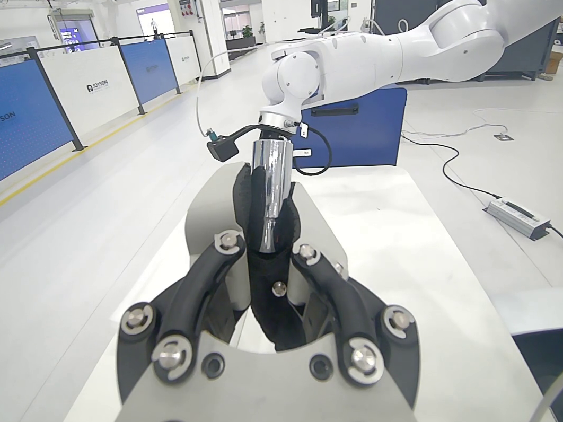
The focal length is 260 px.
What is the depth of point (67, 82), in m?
2.985
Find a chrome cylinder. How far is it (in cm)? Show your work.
Location: (273, 155)
Endpoints: (267, 252), (273, 139)
Size in the image = sqrt((273 - 267)**2 + (252 - 139)**2) = 113 px
True size ~ 5.6 cm
Depth = focal length * true size / size in the image = 260 * 5.6 / 113 = 12.9 cm
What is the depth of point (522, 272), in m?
1.060
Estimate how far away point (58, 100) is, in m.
2.850
